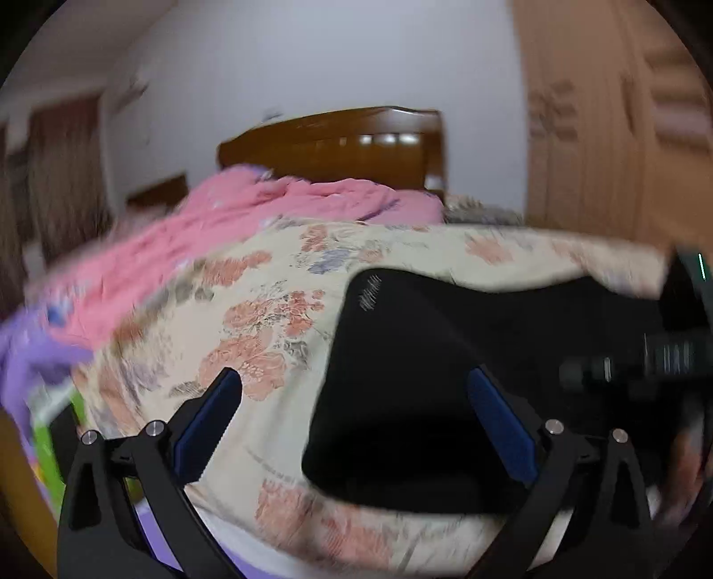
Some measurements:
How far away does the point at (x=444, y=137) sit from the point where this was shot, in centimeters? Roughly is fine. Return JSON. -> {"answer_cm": 156}
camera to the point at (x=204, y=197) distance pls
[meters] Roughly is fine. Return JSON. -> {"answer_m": 1.41}
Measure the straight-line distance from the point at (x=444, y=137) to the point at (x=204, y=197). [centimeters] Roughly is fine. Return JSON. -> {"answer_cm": 158}
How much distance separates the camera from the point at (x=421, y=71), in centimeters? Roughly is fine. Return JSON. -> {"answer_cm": 136}
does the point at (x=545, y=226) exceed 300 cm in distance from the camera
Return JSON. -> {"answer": false}
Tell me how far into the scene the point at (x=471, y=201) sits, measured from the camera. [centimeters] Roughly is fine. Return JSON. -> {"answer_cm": 169}
